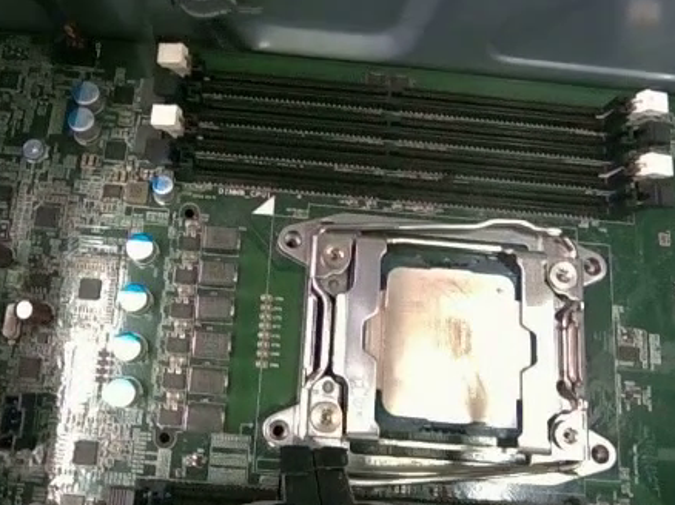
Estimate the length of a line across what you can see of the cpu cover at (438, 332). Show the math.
Real span ≈ 7.5 cm
Edges: (438, 224), (438, 482)
Span in pixels = 482 − 224 = 258 px
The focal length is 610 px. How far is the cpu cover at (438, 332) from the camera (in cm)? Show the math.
Depth = focal length × real span ÷ span in pixels = 610 × 7.5 ÷ 258 = 17.7 cm
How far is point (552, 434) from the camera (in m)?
0.17
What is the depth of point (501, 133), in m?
0.20
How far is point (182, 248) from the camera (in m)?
0.18
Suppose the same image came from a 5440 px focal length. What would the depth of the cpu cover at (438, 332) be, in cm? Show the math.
Depth = focal length × real span ÷ span in pixels = 5440 × 7.5 ÷ 258 = 158.1 cm
